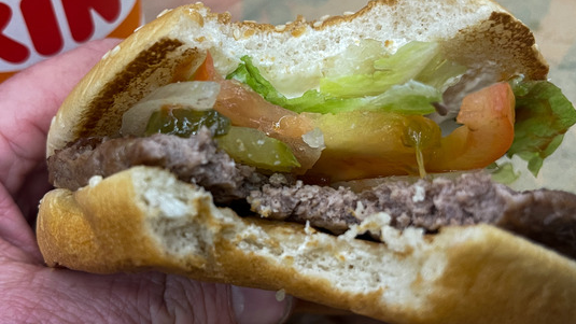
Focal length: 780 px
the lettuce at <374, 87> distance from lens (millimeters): 158
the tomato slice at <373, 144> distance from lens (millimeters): 149
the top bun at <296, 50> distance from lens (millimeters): 165
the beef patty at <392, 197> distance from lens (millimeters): 136
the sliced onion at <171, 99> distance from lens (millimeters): 150
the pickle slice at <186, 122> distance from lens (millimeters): 147
